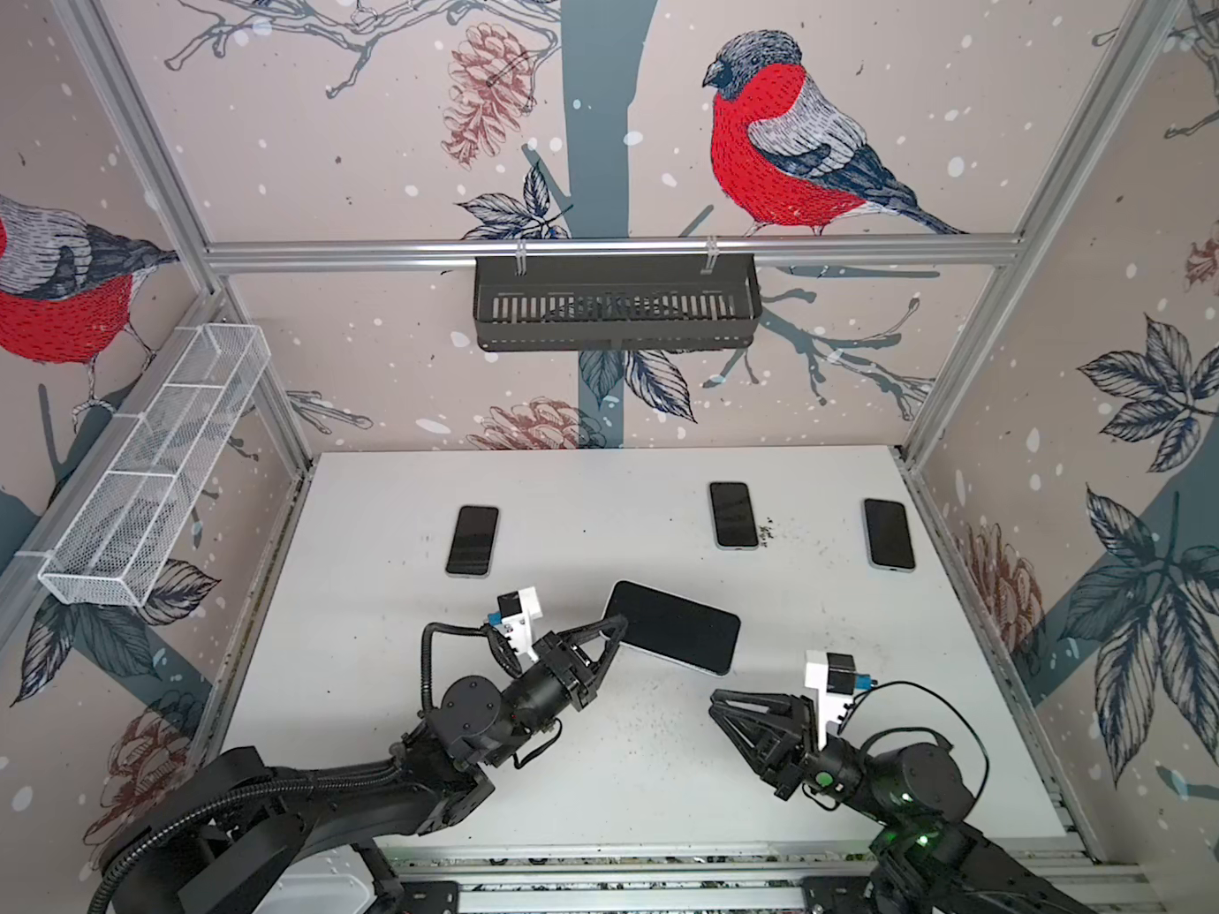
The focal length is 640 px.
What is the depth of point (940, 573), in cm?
108.0
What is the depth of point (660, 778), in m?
0.853
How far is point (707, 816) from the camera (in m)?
0.826
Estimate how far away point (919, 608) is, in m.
1.036
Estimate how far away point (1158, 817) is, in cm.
74.4
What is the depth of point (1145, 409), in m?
0.748
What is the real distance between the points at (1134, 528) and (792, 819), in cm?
54.5
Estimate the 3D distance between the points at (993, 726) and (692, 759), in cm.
43.7
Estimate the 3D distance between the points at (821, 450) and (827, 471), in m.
0.074
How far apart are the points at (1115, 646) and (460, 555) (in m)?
0.920
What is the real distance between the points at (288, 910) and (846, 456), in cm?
113.6
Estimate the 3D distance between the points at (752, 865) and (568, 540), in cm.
55.5
